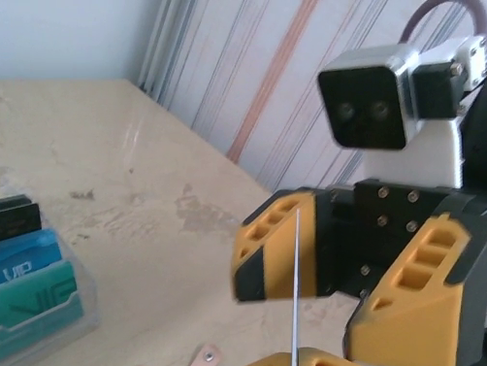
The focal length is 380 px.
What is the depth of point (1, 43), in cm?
60.6
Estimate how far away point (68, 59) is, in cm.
71.9
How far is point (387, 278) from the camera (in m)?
0.13
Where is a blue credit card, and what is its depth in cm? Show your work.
Location: (10, 259)
Edges: (12, 238), (23, 275)
Span in the image = √((23 − 12)² + (275 − 238)²) = 39 px
Physical span ≈ 3.3 cm
Distance = focal length × physical span / span in the image = 380 × 3.3 / 39 = 32.2 cm
